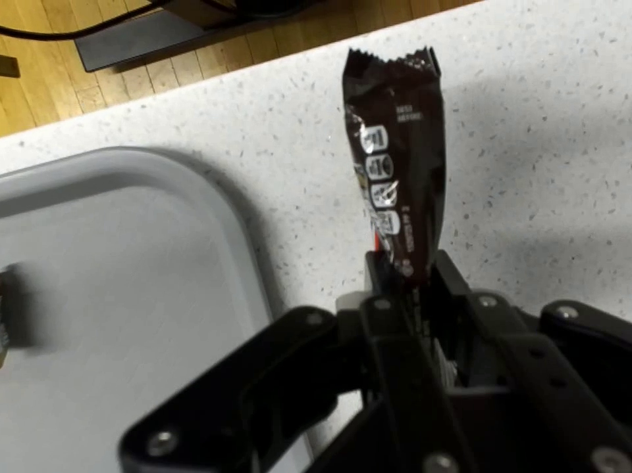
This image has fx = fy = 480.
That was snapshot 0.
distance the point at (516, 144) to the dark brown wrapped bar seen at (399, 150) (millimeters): 116
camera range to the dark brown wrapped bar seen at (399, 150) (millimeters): 131
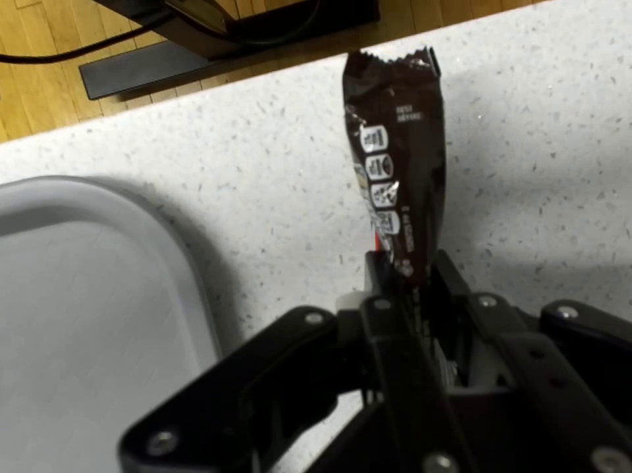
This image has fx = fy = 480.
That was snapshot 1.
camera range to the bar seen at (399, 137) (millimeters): 132
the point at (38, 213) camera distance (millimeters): 195
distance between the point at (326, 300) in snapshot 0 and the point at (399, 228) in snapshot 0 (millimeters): 116
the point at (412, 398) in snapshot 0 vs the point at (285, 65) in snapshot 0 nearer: point at (412, 398) in snapshot 0
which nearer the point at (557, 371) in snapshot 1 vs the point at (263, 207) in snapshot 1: point at (557, 371) in snapshot 1
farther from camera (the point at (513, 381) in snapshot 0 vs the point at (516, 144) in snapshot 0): point at (516, 144) in snapshot 0
